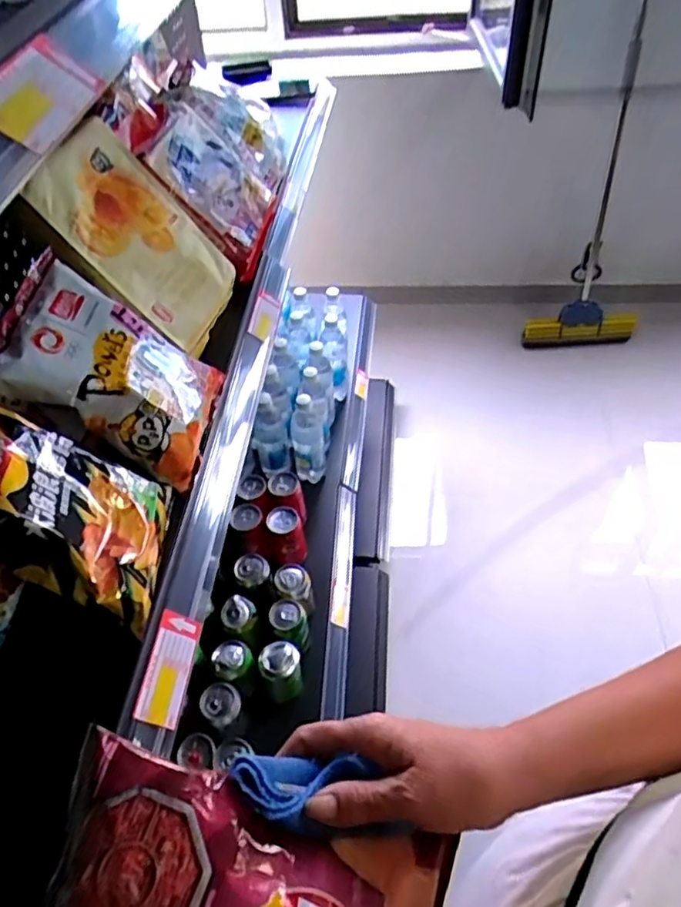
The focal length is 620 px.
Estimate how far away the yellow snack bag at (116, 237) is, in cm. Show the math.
Opposite edges: (54, 151), (216, 322)
True size ≈ 27.3 cm
Size in pixels = √((216 − 54)² + (322 − 151)²) = 236 px
Depth = focal length × true size ÷ size in pixels = 620 × 27.3 ÷ 236 = 71.7 cm
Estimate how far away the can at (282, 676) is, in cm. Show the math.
Opposite edges: (280, 641), (280, 704)
True size ≈ 10.5 cm
Size in pixels = 704 − 641 = 63 px
Depth = focal length × true size ÷ size in pixels = 620 × 10.5 ÷ 63 = 103.3 cm
